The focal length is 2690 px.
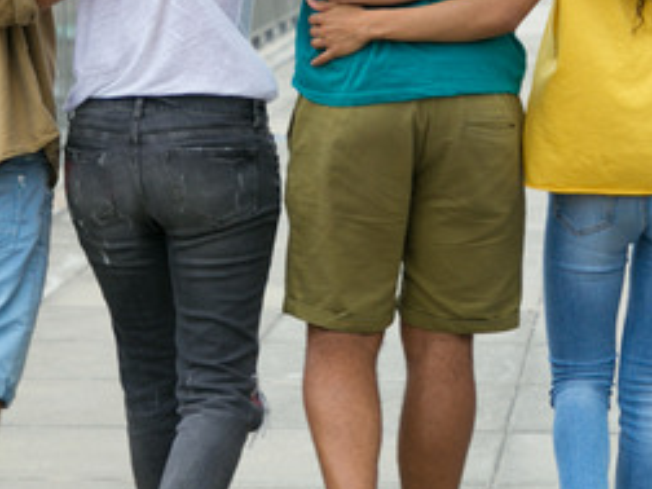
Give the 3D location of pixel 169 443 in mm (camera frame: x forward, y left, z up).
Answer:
(5032, 292, -371)

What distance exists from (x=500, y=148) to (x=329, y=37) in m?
0.36

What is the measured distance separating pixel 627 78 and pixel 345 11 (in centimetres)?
54

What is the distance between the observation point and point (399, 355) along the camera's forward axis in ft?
26.6

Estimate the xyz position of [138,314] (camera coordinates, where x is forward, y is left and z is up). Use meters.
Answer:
(4.90, 0.34, -0.13)

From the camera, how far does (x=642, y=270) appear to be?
4.95 m

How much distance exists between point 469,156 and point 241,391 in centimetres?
59

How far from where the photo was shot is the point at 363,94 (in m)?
4.68

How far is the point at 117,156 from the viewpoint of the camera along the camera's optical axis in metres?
4.71

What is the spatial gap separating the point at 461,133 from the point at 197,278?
53 centimetres

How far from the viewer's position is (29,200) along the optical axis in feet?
16.2

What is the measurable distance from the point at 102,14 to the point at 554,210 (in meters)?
0.90

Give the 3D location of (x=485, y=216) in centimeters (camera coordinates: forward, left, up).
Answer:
(477, -28, 5)

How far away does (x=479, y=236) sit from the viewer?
4787 mm

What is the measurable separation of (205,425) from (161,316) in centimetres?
24

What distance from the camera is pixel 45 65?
16.5 ft

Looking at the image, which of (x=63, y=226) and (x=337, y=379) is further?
(x=63, y=226)

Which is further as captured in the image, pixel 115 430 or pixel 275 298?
pixel 275 298

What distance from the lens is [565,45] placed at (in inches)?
189

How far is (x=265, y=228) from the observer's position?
4.80 metres

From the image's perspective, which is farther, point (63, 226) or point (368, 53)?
point (63, 226)

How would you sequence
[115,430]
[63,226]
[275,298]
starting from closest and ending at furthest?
[115,430], [275,298], [63,226]

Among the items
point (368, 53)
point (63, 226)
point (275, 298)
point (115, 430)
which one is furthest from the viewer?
point (63, 226)
